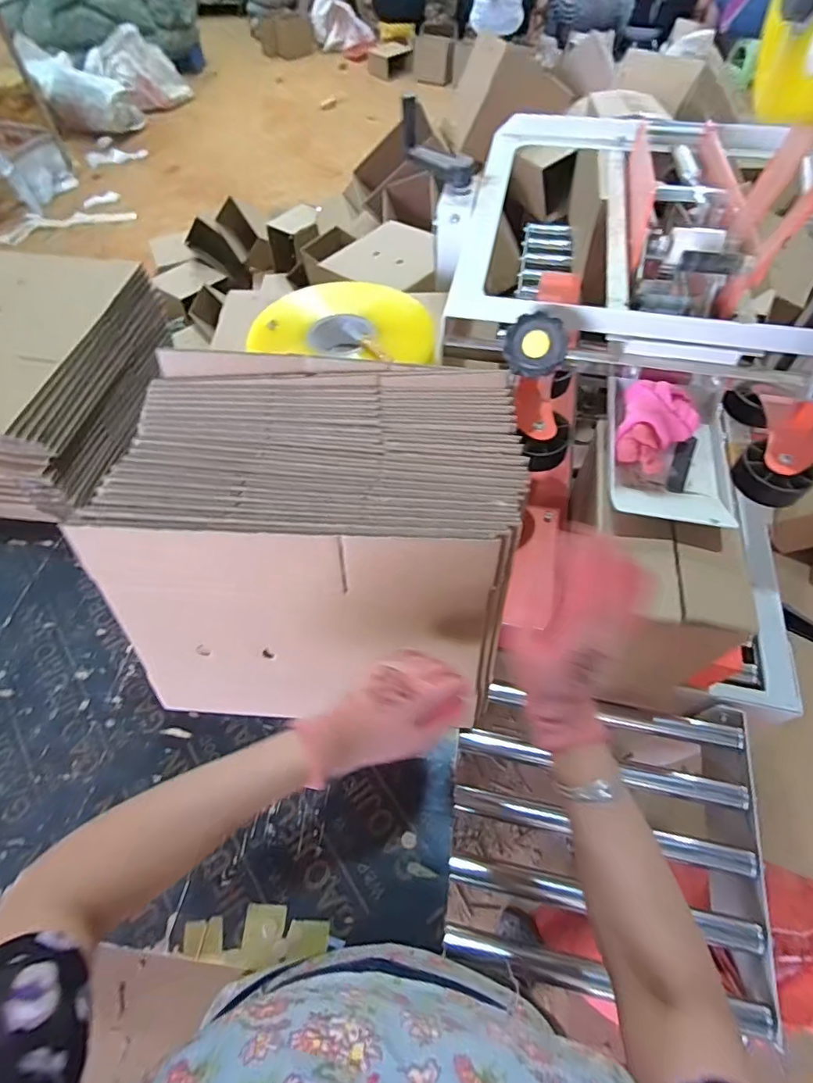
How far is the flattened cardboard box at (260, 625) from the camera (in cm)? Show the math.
Endpoints: (69, 548), (508, 562)
True size: about 46.8 cm
Apparent size = sqrt((508 - 69)^2 + (562 - 548)^2) = 439 px
Focal length: about 510 px
Distance from the camera = focal length * true size / apparent size = 510 * 46.8 / 439 = 54.4 cm
